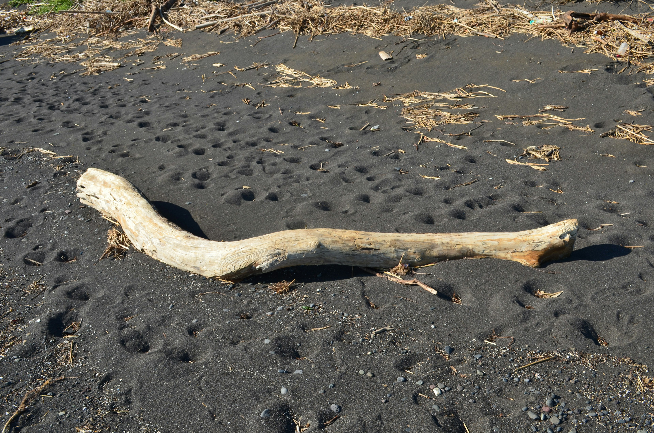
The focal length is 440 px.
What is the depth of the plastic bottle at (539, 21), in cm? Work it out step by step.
Edges: (529, 22), (552, 20)
Real size ≈ 35.0 cm
Size in the image = sqrt((552 - 529)^2 + (22 - 20)^2) = 23 px
Depth = focal length * real size / size in the image = 440 * 35.0 / 23 = 669.6 cm
